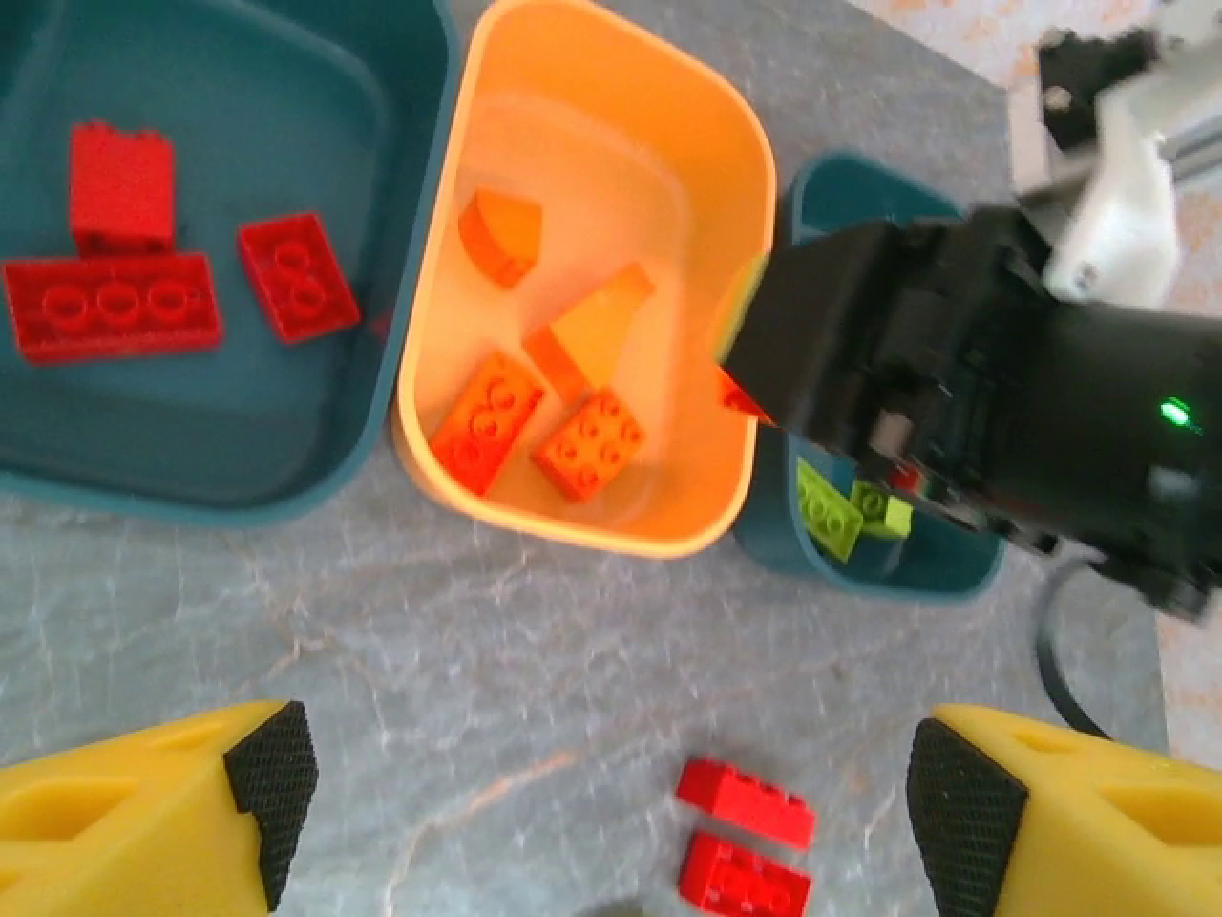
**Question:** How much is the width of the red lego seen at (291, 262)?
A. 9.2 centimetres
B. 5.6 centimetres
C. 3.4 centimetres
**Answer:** C

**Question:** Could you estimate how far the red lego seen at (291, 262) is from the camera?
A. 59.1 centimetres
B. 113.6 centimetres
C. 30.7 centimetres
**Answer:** C

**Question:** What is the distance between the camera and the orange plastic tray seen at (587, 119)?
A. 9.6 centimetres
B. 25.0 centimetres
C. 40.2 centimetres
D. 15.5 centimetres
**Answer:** C

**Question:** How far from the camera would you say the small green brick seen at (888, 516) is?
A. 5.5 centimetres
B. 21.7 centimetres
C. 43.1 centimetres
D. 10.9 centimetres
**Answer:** C

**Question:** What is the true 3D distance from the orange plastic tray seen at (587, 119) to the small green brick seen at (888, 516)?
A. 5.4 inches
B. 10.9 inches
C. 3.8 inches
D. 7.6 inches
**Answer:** B

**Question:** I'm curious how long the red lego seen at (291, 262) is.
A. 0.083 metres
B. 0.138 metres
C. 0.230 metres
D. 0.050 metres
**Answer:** D

